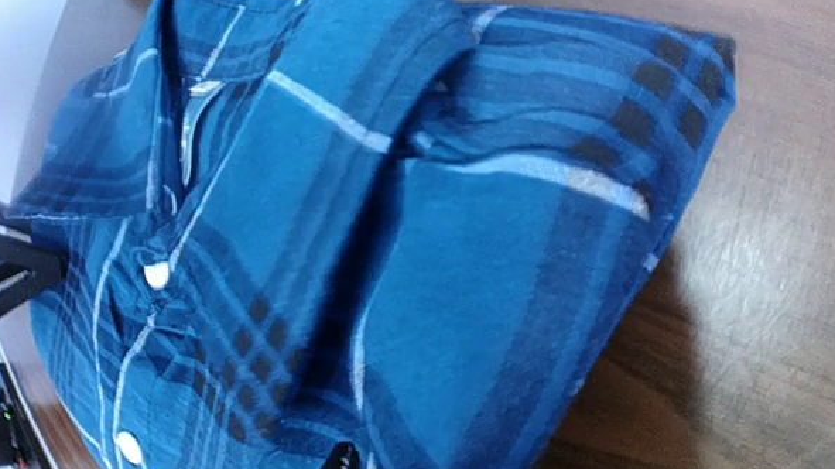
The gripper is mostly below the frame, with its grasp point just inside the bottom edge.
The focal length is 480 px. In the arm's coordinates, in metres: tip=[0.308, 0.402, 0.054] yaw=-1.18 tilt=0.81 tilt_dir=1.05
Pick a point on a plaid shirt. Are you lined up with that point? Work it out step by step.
Plaid shirt: pixel (368, 209)
Where the gripper would land, going straight down: (481, 427)
Error right in the image ≈ -0.004 m
Error up in the image ≈ 0.055 m
Image right, in the arm's axes = (cos(yaw), sin(yaw)) = (cos(-1.18), sin(-1.18)) = (0.381, -0.925)
Image up, in the arm's axes = (-sin(yaw), cos(yaw)) = (0.925, 0.381)
Move = error right × image right + error up × image up = -0.004 × (0.381, -0.925) + 0.055 × (0.925, 0.381) = (0.049, 0.025) m
Goal = tip + move = (0.308, 0.402) + (0.049, 0.025) = (0.357, 0.427) m
Length of the move = √(0.049² + 0.025²) = 0.055 m
Lined up (within 0.02 m)? 0.055 ≥ 0.02, so no
